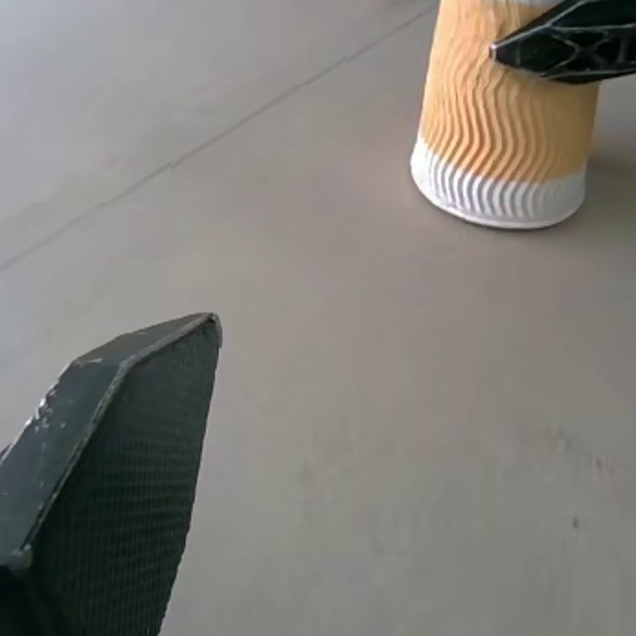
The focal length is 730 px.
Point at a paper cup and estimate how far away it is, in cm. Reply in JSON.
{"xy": [502, 147], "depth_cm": 26.0}
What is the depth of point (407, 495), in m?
0.190
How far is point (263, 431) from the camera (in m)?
0.203
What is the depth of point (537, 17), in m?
0.234
